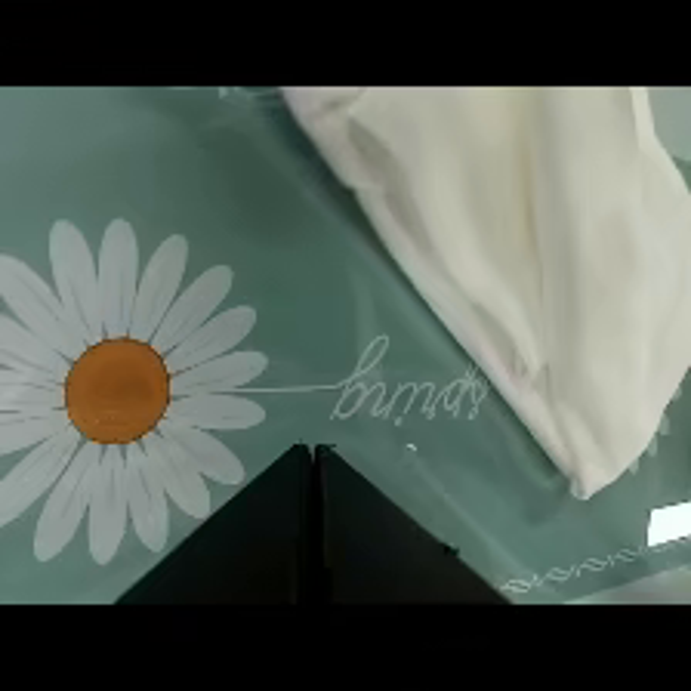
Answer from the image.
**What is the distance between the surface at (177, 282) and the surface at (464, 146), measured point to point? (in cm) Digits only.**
15.9

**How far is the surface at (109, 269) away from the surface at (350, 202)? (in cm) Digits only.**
10.8

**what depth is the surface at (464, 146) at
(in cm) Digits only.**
34.7

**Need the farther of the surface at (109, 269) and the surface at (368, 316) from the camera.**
surface at (368, 316)

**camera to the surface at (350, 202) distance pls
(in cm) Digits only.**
31.2

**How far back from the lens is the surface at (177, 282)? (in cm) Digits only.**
27.0

